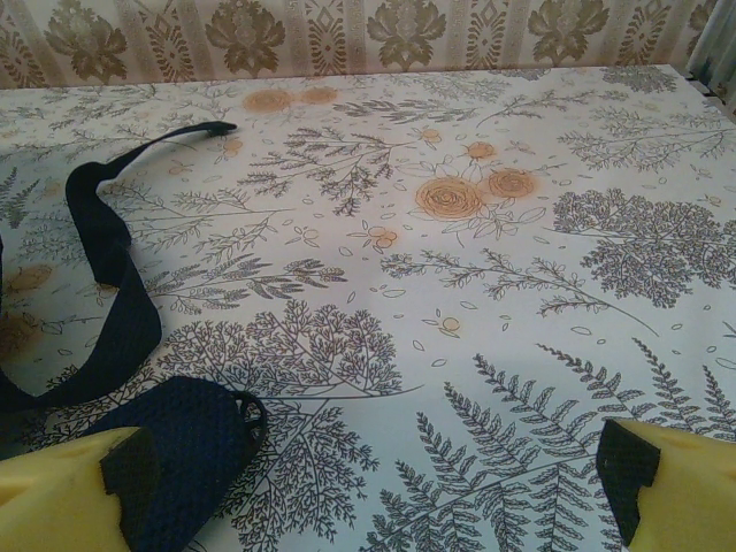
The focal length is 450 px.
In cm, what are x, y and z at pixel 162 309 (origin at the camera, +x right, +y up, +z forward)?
(-10.2, -1.7, 21.9)

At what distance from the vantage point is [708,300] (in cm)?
21.4

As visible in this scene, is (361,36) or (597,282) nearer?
(597,282)

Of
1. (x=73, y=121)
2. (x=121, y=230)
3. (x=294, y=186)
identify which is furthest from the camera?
(x=73, y=121)

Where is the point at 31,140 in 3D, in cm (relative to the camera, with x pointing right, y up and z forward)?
(-25.1, 10.0, 32.8)

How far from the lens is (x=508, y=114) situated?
334mm

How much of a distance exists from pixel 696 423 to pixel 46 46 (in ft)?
1.777

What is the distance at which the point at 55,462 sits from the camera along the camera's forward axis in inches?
2.93

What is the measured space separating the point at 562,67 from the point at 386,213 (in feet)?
0.931

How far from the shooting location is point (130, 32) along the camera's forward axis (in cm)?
39.0

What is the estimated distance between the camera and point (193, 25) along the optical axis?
387mm

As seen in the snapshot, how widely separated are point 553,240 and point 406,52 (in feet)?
0.845

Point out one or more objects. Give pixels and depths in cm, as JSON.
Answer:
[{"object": "floral table cloth", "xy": [495, 288], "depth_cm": 22.2}, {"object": "thin webbing strap", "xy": [132, 316], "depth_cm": 19.2}, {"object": "padded backpack strap", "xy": [190, 443], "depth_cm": 14.9}]

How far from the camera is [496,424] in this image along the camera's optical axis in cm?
17.6

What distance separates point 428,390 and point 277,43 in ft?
1.148

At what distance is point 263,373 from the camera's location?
0.194m

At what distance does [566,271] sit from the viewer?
22.8 centimetres

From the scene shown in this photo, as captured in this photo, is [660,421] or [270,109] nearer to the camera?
[660,421]
